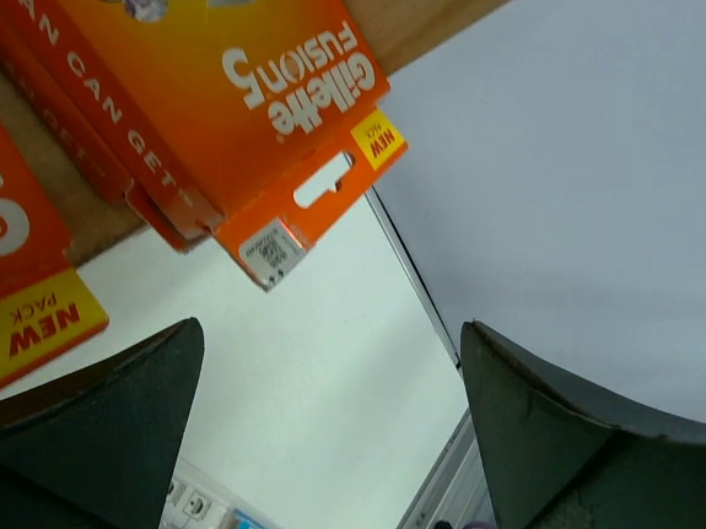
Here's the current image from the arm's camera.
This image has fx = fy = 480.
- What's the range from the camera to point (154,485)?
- 4.3 in
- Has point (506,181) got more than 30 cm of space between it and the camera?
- yep
